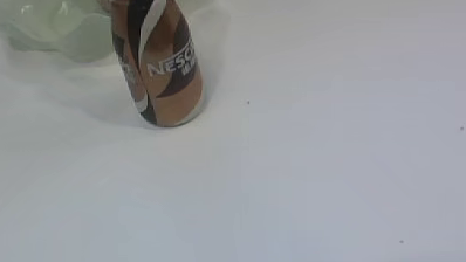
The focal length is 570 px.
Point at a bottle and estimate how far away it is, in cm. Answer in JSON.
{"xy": [152, 41], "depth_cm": 40.8}
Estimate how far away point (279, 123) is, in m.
0.469
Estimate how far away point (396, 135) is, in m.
0.452
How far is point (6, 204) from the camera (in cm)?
43.9
